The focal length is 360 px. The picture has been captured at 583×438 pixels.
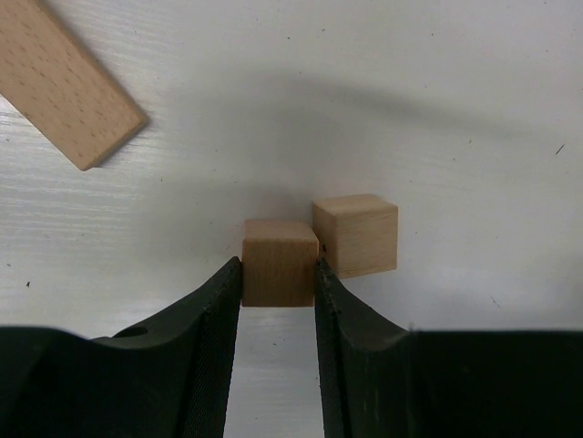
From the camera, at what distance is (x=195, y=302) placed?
95 millimetres

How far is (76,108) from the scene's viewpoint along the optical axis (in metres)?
0.126

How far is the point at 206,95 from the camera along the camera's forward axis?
0.149 metres

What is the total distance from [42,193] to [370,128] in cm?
14.5

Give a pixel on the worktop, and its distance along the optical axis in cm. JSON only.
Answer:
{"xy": [455, 109], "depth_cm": 18.2}

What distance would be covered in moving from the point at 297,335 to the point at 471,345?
0.164m

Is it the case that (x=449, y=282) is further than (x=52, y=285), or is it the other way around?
(x=449, y=282)

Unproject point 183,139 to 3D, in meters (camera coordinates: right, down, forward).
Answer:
(-0.046, -0.035, 0.151)

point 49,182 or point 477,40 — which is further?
point 477,40

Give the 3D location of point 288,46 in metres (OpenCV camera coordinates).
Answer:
(-0.001, -0.076, 0.153)

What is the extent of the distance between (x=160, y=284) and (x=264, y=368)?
0.071m

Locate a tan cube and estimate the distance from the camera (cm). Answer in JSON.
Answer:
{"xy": [279, 249], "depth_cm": 14.1}

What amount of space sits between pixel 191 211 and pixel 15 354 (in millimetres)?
129

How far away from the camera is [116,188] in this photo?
148mm

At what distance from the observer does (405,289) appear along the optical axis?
201mm

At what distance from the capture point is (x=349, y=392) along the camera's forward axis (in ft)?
0.197

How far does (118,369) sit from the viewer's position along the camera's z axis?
0.155ft

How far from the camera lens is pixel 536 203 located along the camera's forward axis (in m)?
0.212

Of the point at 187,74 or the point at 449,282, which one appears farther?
the point at 449,282
